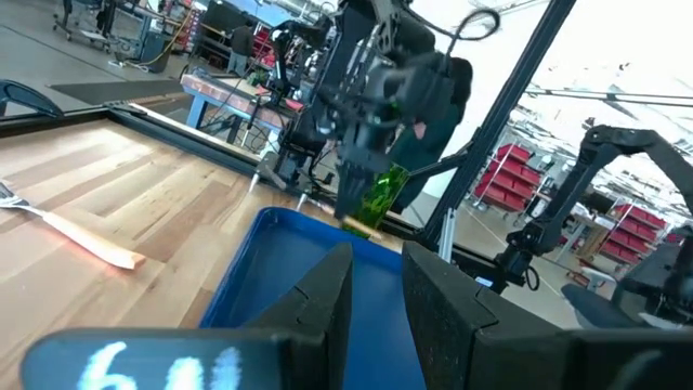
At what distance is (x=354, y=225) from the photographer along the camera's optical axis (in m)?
0.705

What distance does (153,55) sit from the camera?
15.664 feet

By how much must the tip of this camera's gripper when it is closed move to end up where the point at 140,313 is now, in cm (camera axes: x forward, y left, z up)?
(20.0, 19.6, -8.4)

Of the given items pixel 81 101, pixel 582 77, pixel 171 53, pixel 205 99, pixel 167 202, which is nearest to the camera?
pixel 167 202

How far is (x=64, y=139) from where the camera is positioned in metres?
0.539

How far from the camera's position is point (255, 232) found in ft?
1.595

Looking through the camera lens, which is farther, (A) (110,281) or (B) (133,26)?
(B) (133,26)

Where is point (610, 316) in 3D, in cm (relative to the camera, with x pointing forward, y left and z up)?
(224.3, -169.1, -76.9)

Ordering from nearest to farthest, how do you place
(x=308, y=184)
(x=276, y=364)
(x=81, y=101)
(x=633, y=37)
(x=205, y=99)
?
(x=276, y=364) < (x=308, y=184) < (x=205, y=99) < (x=81, y=101) < (x=633, y=37)

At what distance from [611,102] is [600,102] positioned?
4.53 inches

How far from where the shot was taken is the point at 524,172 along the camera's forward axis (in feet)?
15.784

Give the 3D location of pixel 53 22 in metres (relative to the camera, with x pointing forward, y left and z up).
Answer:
(4.901, 4.165, 2.479)

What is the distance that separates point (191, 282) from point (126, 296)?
6.6cm

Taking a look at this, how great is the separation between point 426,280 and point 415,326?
16 mm

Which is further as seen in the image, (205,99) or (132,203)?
(205,99)

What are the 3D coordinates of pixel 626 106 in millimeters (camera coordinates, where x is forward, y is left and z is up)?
(4349, -3484, 1144)

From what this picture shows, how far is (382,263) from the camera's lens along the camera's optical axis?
635mm

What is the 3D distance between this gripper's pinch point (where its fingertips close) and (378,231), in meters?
0.698

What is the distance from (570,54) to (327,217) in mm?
4884

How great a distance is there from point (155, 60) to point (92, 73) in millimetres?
978

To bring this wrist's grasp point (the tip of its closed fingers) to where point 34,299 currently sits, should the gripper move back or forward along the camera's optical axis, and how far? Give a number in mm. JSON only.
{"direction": "forward", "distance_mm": 168}

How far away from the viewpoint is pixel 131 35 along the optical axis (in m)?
4.801

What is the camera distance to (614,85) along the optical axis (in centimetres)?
428.7

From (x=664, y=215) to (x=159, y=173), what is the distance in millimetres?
5806

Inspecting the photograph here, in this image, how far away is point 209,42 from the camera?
14.389ft

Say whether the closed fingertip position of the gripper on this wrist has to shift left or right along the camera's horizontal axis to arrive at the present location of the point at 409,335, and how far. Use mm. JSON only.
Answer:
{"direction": "right", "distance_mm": 70}

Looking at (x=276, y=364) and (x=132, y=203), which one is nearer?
(x=276, y=364)
